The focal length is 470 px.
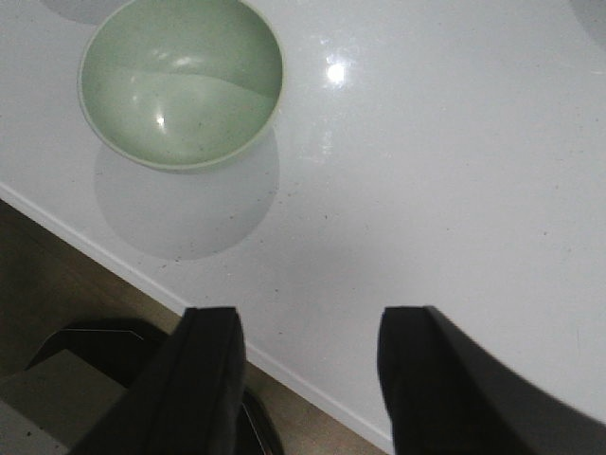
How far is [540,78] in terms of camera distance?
1.237ft

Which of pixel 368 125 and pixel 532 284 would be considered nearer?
pixel 532 284

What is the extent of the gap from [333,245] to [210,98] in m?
0.148

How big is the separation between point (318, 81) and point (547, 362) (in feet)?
0.860

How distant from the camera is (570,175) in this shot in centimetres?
35.5

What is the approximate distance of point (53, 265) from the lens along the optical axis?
114.5cm

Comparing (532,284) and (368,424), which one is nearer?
(368,424)

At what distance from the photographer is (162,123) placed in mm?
349

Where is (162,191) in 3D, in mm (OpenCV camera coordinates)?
(-101, -18, 345)

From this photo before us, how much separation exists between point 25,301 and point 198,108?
998 mm

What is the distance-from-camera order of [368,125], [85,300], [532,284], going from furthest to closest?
[85,300]
[368,125]
[532,284]

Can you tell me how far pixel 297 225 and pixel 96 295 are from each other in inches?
37.17

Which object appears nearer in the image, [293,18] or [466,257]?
[466,257]

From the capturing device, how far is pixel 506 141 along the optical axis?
362mm

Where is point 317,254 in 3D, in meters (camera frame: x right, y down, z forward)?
(0.013, 0.027, 0.335)

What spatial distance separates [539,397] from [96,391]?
2.908 ft

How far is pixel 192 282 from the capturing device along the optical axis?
1.079ft

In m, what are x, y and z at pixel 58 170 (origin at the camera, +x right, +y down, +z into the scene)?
(-0.179, -0.034, 0.349)

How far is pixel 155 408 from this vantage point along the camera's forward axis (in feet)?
0.259

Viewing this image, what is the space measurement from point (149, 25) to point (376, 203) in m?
0.205

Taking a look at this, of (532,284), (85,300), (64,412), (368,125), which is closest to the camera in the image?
(532,284)

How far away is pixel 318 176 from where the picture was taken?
1.152 ft

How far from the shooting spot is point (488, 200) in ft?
1.144
